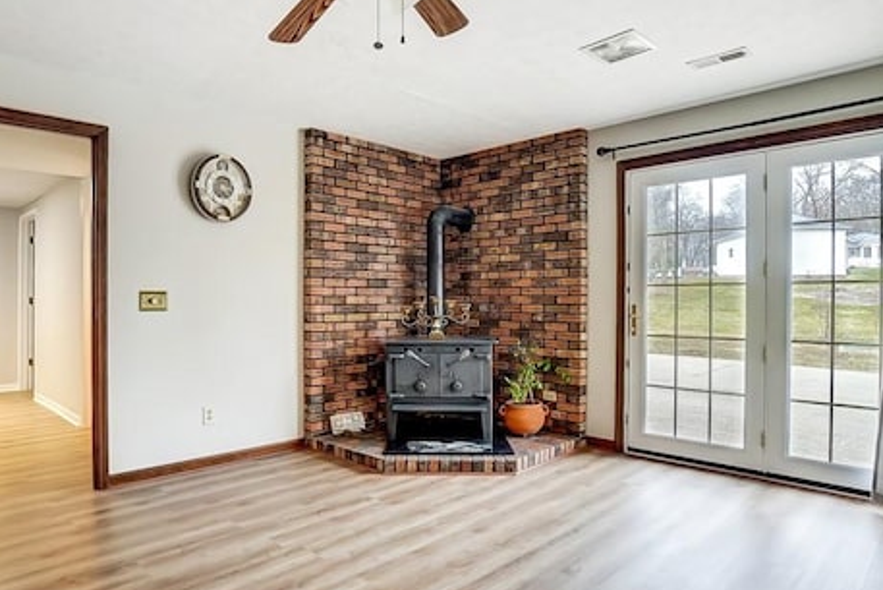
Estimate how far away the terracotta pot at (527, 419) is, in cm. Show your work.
Opposite edges: (500, 414), (548, 414)
Actual span ≈ 36.3 cm
Span in the image = 548 − 500 = 48 px
Focal length ≈ 570 px
Distance = focal length × actual span ÷ span in the image = 570 × 36.3 ÷ 48 = 431.1 cm
